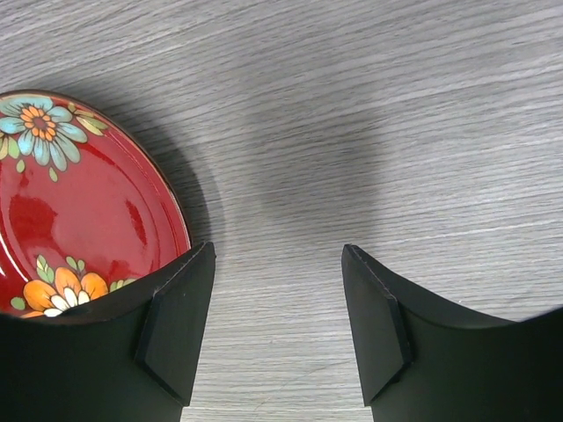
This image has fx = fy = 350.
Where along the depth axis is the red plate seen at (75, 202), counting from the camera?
192 mm
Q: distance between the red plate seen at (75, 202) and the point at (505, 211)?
219 mm
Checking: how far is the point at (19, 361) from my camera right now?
44 mm
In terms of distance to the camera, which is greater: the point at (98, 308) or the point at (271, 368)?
the point at (271, 368)
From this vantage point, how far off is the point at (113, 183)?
182 mm
